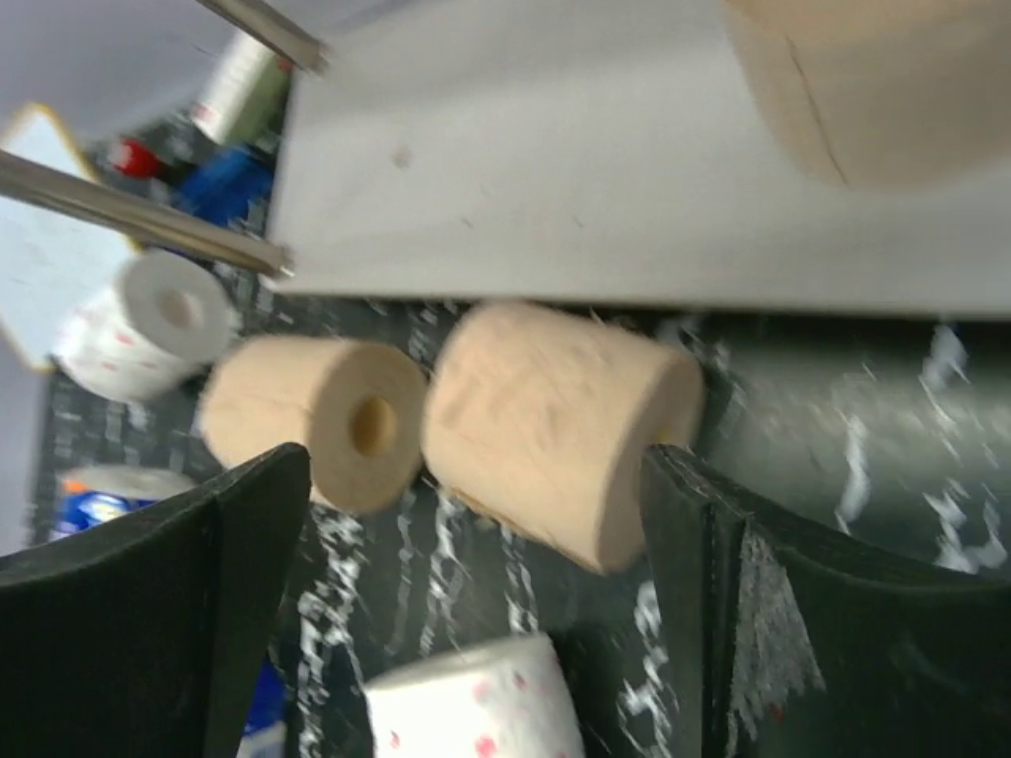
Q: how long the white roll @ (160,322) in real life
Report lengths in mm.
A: 153
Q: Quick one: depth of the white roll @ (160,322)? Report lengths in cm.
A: 53.9
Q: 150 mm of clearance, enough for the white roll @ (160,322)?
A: yes
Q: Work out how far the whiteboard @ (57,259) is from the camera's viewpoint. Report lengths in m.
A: 0.663
